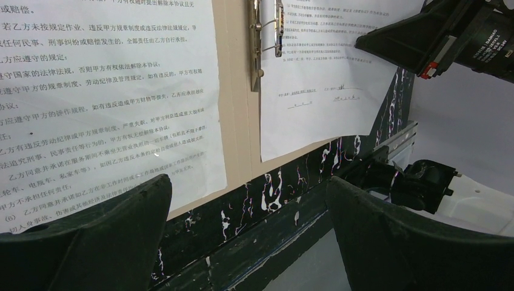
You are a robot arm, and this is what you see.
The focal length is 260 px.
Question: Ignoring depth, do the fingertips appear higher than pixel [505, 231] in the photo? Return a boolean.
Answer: true

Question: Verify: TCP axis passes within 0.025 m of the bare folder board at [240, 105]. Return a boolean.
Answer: false

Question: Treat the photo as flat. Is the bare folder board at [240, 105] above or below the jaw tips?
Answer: above

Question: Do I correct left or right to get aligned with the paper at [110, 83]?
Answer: left

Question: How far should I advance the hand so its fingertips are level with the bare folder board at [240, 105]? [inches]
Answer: 5.1 in

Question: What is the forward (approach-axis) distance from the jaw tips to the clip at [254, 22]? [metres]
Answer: 0.178 m

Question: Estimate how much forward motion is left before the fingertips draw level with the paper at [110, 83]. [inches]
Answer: 3.0 in

